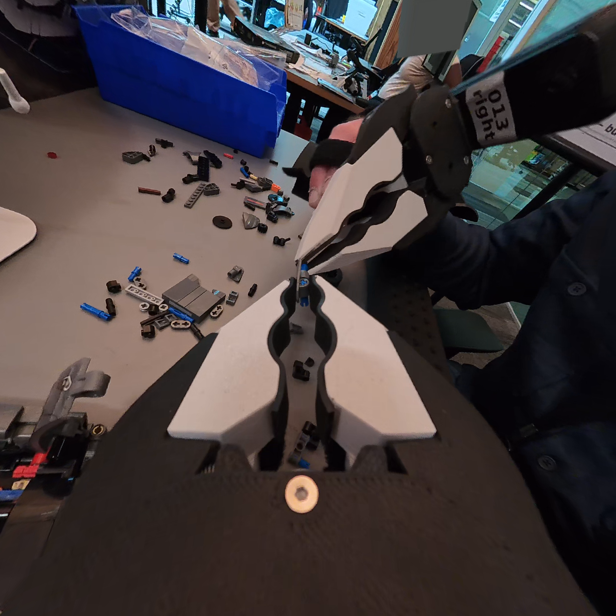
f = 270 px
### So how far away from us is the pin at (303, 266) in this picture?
0.161 m

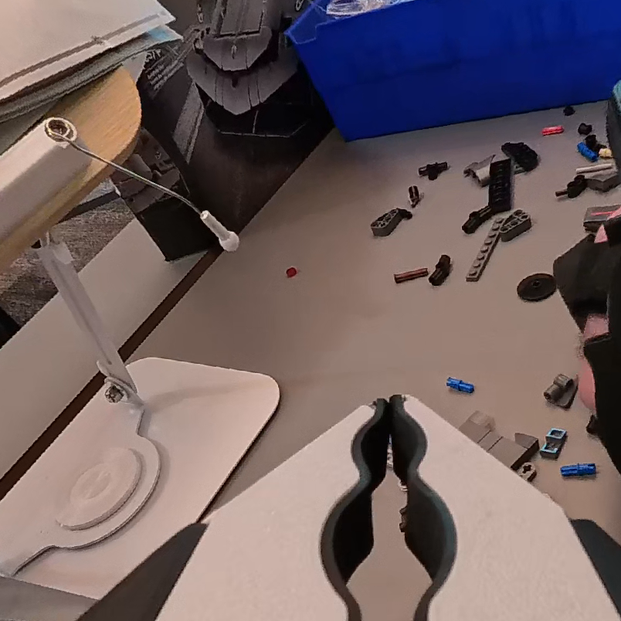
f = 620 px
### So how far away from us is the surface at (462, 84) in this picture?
0.572 m

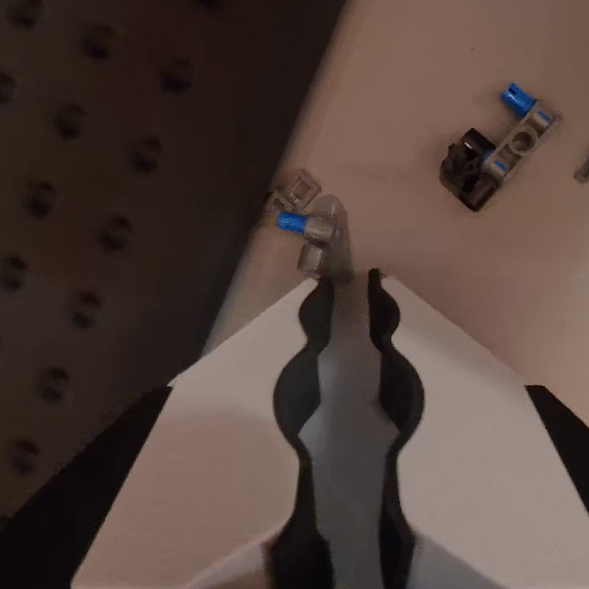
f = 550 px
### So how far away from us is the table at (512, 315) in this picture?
0.144 m

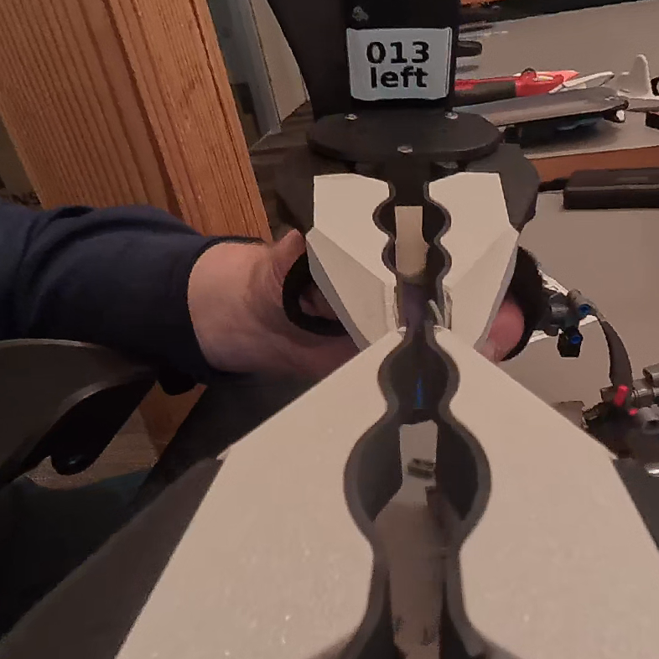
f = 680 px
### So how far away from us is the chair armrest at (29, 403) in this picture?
0.350 m

